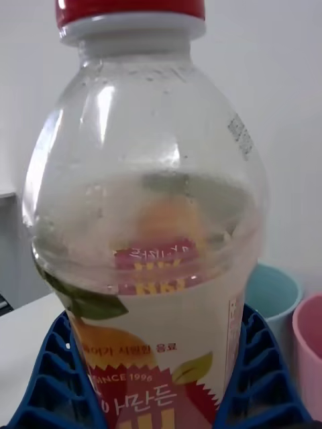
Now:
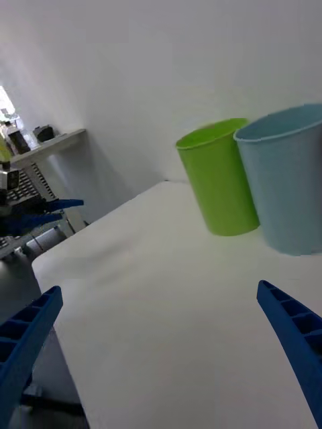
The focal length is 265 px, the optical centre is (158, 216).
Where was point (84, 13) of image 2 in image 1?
[40, 92]
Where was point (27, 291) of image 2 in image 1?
out of view
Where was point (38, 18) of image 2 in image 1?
out of view
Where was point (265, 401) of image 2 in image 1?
out of view
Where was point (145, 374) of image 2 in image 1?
out of view
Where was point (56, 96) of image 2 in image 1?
out of view
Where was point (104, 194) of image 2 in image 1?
[20, 269]
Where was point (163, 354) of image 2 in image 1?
out of view
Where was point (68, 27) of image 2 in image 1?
[20, 98]
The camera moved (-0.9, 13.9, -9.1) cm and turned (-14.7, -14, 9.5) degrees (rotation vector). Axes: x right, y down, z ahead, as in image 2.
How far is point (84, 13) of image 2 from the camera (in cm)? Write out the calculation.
Match in image 1: (40, 92)
Lens distortion: too large to triangulate
Depth by eye ≈ 93.5 cm
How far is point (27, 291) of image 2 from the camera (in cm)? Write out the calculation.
Match in image 1: out of view, so can't triangulate
Depth by eye ≈ 233.9 cm
